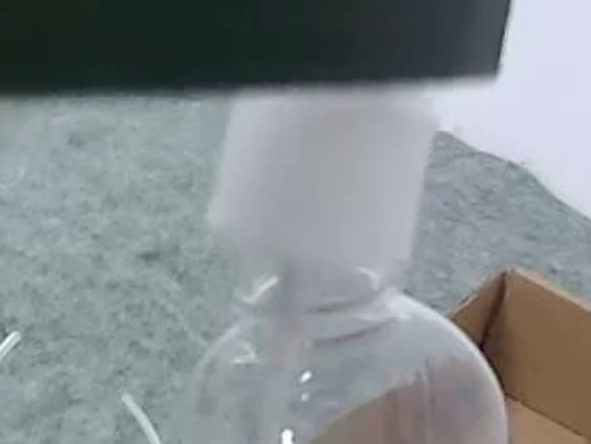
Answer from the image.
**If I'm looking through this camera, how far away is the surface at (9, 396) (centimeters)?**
In this image, the depth of the surface at (9, 396) is roughly 31cm.

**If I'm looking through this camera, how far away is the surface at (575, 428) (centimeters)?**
In this image, the depth of the surface at (575, 428) is roughly 36cm.

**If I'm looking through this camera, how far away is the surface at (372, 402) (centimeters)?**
In this image, the depth of the surface at (372, 402) is roughly 11cm.

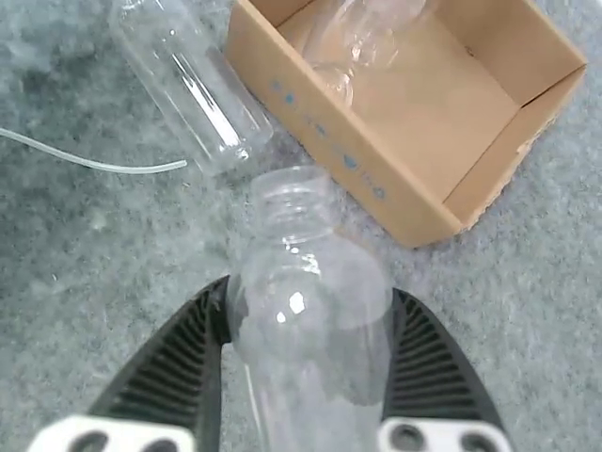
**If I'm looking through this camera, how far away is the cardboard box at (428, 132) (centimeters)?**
In this image, the depth of the cardboard box at (428, 132) is roughly 27cm.

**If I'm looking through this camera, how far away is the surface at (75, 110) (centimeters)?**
In this image, the depth of the surface at (75, 110) is roughly 22cm.

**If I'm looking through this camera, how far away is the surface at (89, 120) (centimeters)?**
In this image, the depth of the surface at (89, 120) is roughly 22cm.

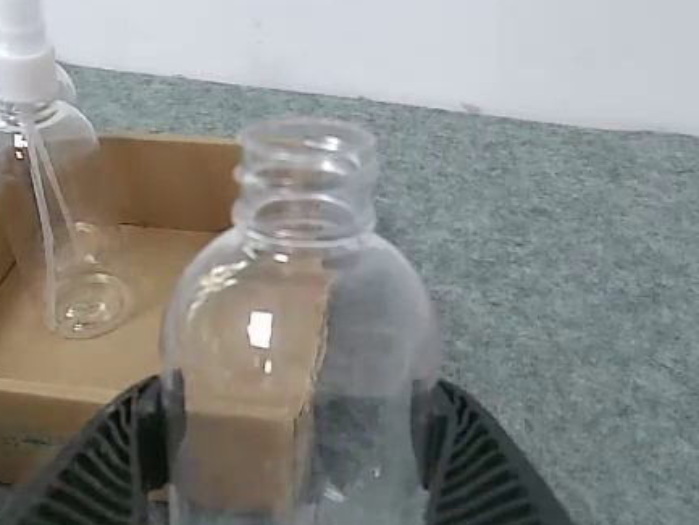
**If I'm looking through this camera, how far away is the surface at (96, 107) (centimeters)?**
In this image, the depth of the surface at (96, 107) is roughly 56cm.

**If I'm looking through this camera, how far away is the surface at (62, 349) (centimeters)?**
In this image, the depth of the surface at (62, 349) is roughly 35cm.

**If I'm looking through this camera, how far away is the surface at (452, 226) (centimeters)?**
In this image, the depth of the surface at (452, 226) is roughly 46cm.

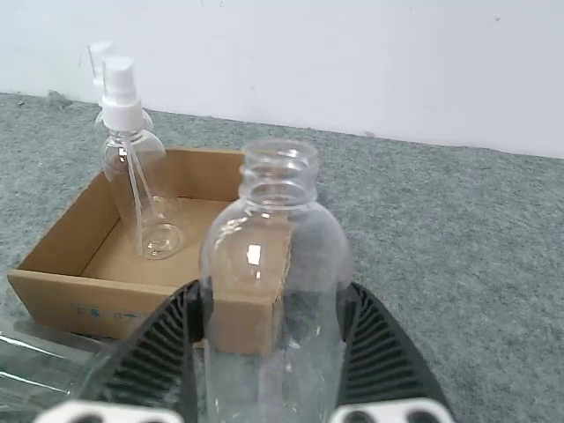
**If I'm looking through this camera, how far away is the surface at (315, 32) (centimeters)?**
In this image, the depth of the surface at (315, 32) is roughly 50cm.

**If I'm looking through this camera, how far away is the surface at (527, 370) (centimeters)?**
In this image, the depth of the surface at (527, 370) is roughly 30cm.

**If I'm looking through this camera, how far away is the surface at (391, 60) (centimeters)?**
In this image, the depth of the surface at (391, 60) is roughly 50cm.

